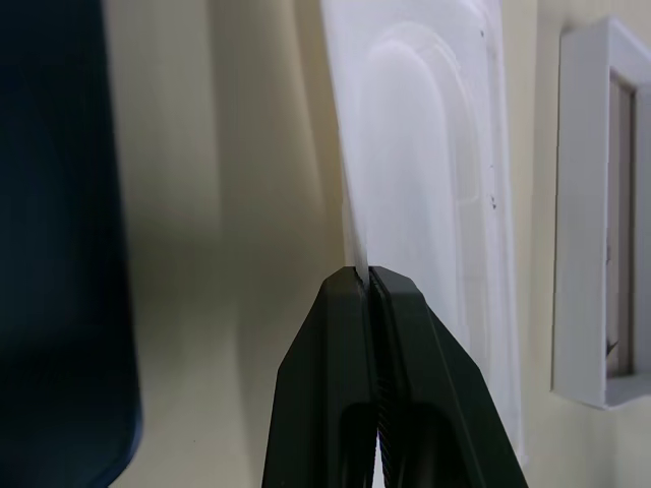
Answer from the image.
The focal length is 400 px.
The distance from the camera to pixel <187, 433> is 9.0 cm.
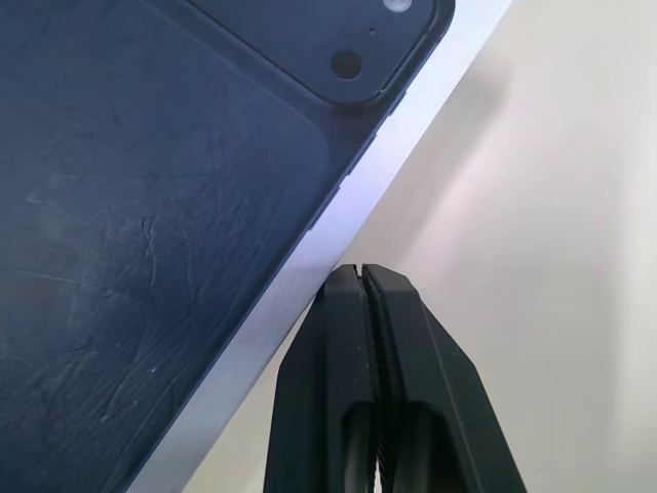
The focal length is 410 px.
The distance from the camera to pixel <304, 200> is 9.3 cm.
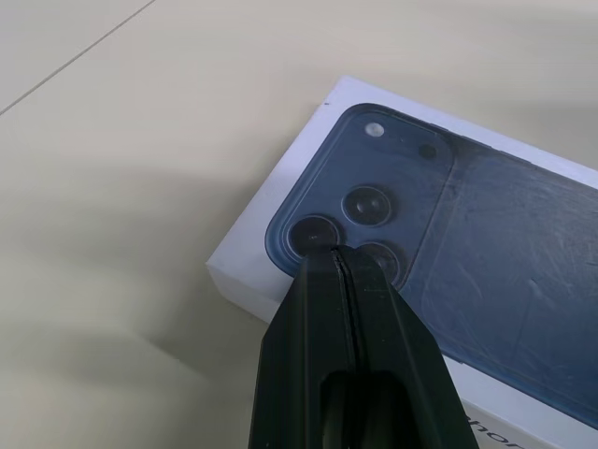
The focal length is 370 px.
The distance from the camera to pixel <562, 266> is 10.6 cm.
